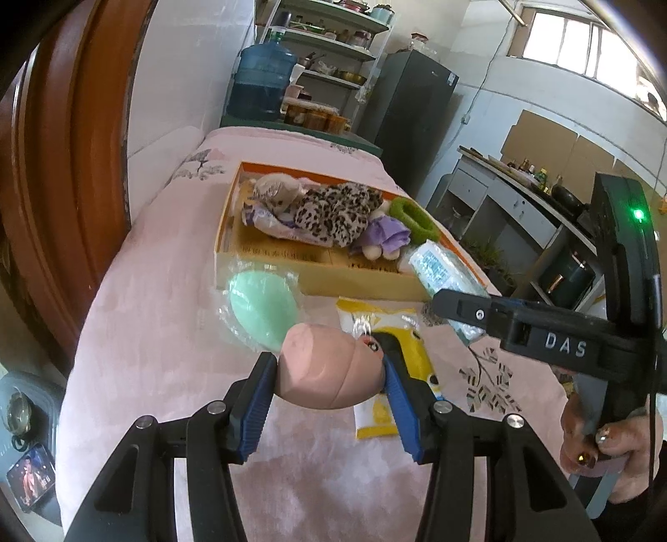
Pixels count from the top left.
Question: Which direction, left or right, must x grow across the image so that the yellow packet at (393, 329) gets a larger x than the wrapped green sponge at (262, 308)?
Answer: Right.

Question: In an unaltered print of this photo, which half, right or left, should you tell a friend to check for the part of the pink cloth at (138, 333)?
Answer: Left.

Question: If the photo is flipped horizontally, on which side of the yellow packet at (393, 329) would the wrapped green sponge at (262, 308) appear: left or right?
Answer: Right.

